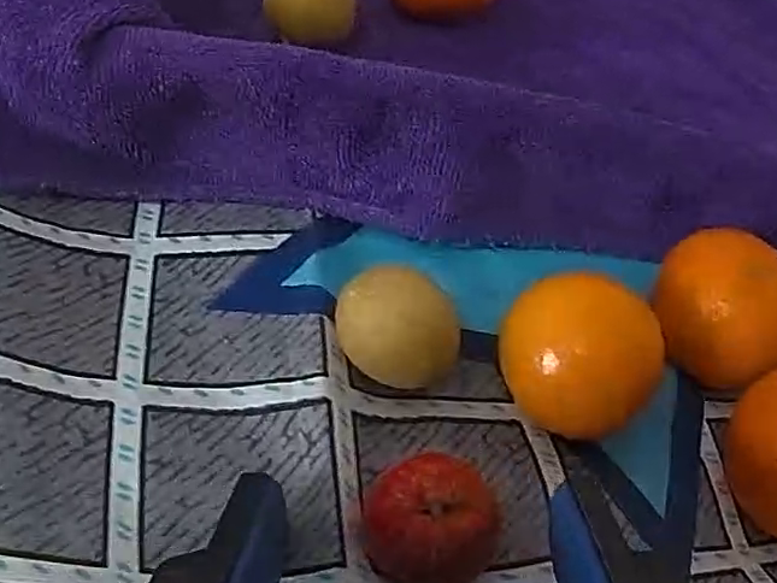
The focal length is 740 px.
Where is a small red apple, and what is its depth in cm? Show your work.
Location: (431, 517)
Endpoints: (360, 521), (502, 517)
Size in pixels = sqrt((502 - 360)**2 + (521 - 517)**2) = 142 px
Physical size ~ 2.4 cm
Depth = focal length * physical size / size in pixels = 740 * 2.4 / 142 = 12.5 cm
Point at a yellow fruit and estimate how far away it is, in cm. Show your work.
Location: (395, 328)
Endpoints: (348, 282), (446, 375)
Size in pixels = sqrt((446 - 348)**2 + (375 - 282)**2) = 135 px
Physical size ~ 2.6 cm
Depth = focal length * physical size / size in pixels = 740 * 2.6 / 135 = 14.3 cm
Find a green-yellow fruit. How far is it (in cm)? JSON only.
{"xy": [307, 1], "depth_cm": 19.8}
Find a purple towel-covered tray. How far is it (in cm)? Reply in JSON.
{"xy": [549, 96], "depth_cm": 16.5}
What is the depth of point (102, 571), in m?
0.11
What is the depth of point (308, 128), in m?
0.16
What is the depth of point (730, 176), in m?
0.18
